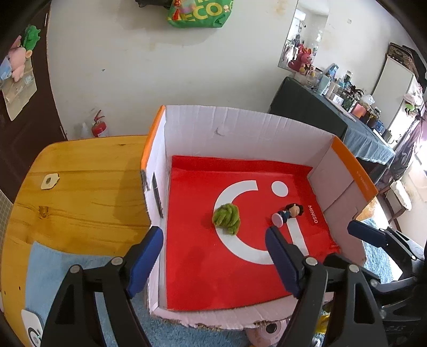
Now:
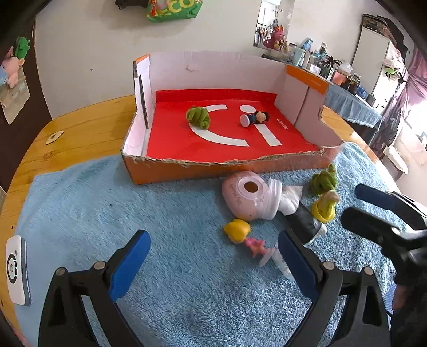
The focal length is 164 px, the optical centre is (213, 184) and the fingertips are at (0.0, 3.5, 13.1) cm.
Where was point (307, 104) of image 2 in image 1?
[345, 197]
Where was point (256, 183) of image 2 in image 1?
[277, 323]
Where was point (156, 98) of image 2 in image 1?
[171, 164]
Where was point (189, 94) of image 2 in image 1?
[214, 163]
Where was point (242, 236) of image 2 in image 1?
out of view
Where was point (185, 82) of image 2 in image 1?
[209, 148]
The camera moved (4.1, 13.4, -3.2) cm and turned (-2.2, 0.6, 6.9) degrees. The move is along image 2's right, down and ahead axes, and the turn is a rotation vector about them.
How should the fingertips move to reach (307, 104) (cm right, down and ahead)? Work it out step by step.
Same point in image 1: (345, 197)
Lens distortion: too large to triangulate
Depth by eye ≈ 23.4 cm
Right of the camera ≈ 16.9 cm
Down from the camera ≈ -14.6 cm
Offset = (right, down, depth) - fingertips = (16.9, -14.6, 23.4) - (0.0, 3.5, 13.1) = (16.9, -18.1, 10.3) cm
If I closed now, would that point be between the fingertips? no
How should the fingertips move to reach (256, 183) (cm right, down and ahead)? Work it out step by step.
Same point in image 1: (277, 323)
Lens distortion: too large to triangulate
Depth by eye ≈ 15.3 cm
Right of the camera = (x - centre x) · depth / focal length = (256 - 213) · 15.3 / 164 = 4.0 cm
Down from the camera = (y - centre y) · depth / focal length = (183 - 184) · 15.3 / 164 = -0.1 cm
Offset = (right, down, depth) - fingertips = (4.0, -0.1, 15.3) - (0.0, 3.5, 13.1) = (4.0, -3.6, 2.2) cm
If I closed now, would that point be between the fingertips? no
